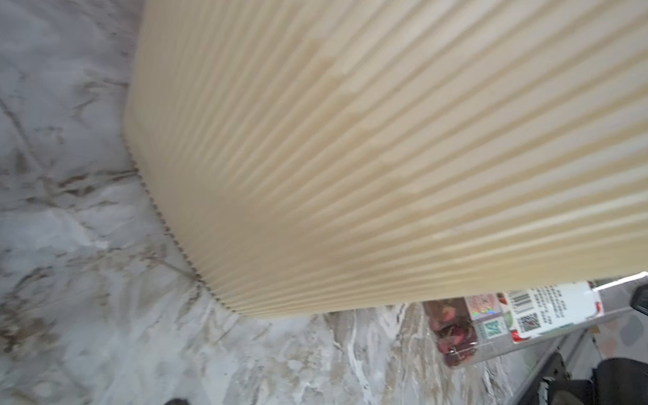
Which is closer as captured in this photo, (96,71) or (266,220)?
(266,220)

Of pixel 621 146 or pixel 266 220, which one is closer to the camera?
pixel 621 146

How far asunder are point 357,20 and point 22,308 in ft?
0.73

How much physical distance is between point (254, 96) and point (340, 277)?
0.08 metres

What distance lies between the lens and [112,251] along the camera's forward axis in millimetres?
238

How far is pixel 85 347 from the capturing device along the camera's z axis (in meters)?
0.21

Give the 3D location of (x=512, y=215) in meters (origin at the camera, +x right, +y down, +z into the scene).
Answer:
(0.051, 0.003, 0.089)

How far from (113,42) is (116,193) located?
0.361 ft

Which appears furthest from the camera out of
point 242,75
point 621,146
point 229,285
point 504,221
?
point 229,285

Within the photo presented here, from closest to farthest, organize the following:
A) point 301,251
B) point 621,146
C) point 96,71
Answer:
point 621,146, point 301,251, point 96,71

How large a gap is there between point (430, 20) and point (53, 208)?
0.24 meters

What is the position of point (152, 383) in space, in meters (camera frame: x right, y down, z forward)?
(-0.101, 0.102, 0.226)

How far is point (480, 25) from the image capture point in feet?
0.24

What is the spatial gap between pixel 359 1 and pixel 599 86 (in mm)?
57

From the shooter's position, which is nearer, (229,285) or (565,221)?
(565,221)

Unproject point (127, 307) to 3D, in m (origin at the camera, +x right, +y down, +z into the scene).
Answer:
(-0.118, 0.060, 0.233)

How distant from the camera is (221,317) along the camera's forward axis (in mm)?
261

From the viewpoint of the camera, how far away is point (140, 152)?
24.5 centimetres

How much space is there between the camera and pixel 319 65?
0.343ft

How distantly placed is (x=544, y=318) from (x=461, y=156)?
0.20 meters

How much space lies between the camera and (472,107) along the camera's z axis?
82 millimetres

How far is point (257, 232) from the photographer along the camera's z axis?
0.18 meters

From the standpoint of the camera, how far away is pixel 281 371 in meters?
0.27
